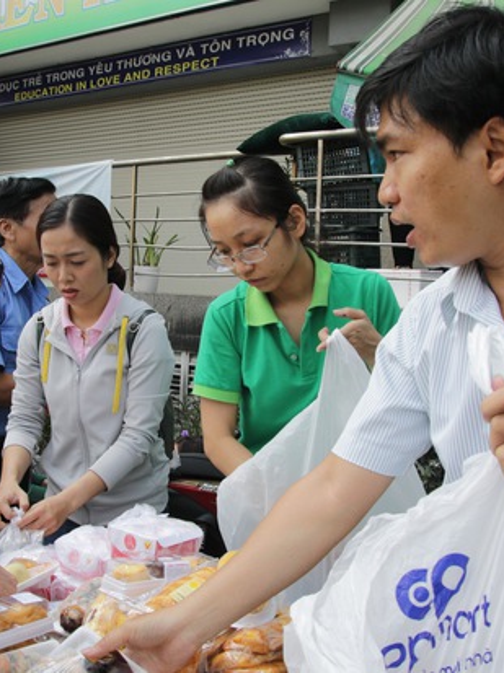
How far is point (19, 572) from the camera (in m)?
1.804
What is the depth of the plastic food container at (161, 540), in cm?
187.7
